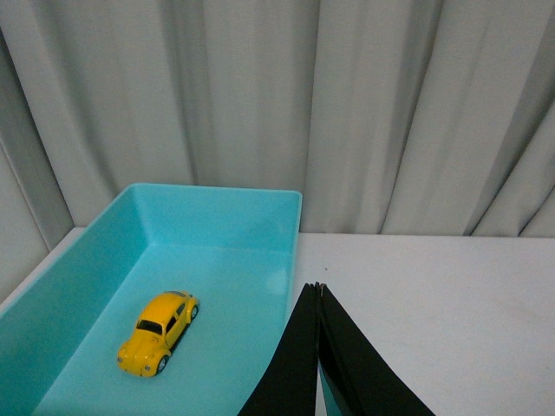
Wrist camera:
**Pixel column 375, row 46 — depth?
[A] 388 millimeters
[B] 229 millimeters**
[A]

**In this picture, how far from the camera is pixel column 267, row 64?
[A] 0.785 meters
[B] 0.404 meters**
[B]

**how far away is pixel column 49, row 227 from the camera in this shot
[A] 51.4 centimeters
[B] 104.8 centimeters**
[A]

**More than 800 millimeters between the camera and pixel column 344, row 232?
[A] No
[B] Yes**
[A]

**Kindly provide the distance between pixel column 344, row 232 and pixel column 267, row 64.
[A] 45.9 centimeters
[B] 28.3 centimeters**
[B]

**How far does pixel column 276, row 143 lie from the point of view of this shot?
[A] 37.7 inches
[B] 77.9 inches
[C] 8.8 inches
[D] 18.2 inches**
[D]

